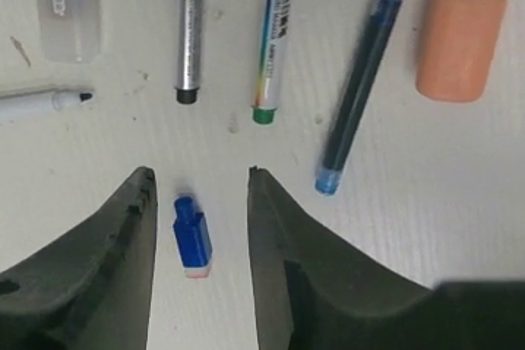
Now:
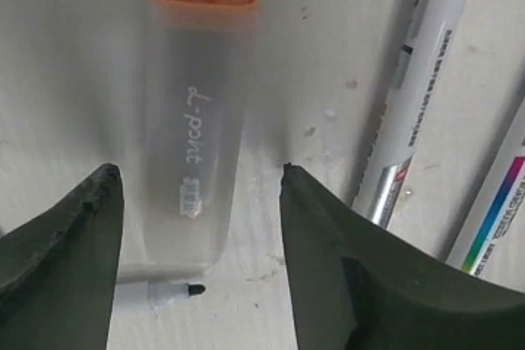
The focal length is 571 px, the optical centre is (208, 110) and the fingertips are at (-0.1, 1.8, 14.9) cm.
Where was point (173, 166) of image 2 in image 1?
out of view
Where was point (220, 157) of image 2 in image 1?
out of view
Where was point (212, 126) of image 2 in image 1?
out of view
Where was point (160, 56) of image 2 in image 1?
out of view
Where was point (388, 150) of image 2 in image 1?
out of view
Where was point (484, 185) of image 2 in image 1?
out of view
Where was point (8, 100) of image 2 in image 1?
out of view
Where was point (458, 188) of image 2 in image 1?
[252, 7]
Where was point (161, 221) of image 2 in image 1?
[47, 24]
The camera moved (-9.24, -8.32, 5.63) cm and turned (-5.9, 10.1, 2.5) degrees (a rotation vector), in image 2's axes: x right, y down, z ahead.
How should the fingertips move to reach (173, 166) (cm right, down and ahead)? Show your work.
Same point in image 1: out of view, so can't triangulate
Depth by eye ≈ 14.1 cm
Right of the camera = (x - centre x) * depth / focal length = (173 - 208) * 14.1 / 571 = -0.9 cm
Down from the camera = (y - centre y) * depth / focal length = (166 - 110) * 14.1 / 571 = 1.4 cm
Offset = (right, down, depth) - fingertips = (-0.9, 1.4, 14.1) - (-0.1, 1.8, 14.9) = (-0.8, -0.4, -0.8) cm
Would closing now pinch that exact spot? yes
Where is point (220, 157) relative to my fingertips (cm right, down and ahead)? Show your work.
Same point in image 1: out of view, so can't triangulate
Depth by eye ≈ 13.9 cm
Right of the camera = (x - centre x) * depth / focal length = (220 - 208) * 13.9 / 571 = 0.3 cm
Down from the camera = (y - centre y) * depth / focal length = (157 - 110) * 13.9 / 571 = 1.1 cm
Offset = (right, down, depth) - fingertips = (0.3, 1.1, 13.9) - (-0.1, 1.8, 14.9) = (0.4, -0.7, -1.0) cm
Would closing now pinch that exact spot? maybe
